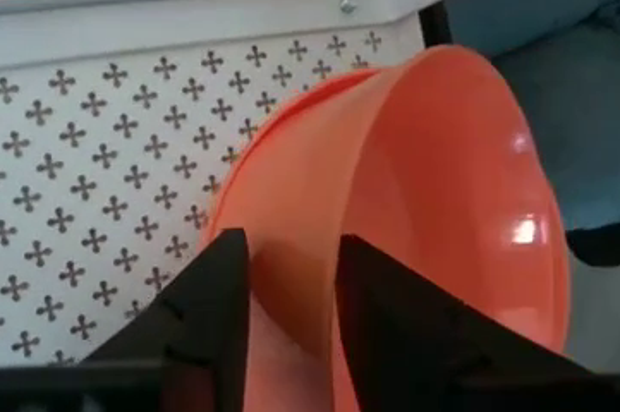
L/R offset from the gripper to the orange mini bowl seen at (390, 160): Right: 3cm.
the orange mini bowl seen at (390, 160) offset from fingertips along pointing direction: 6cm.
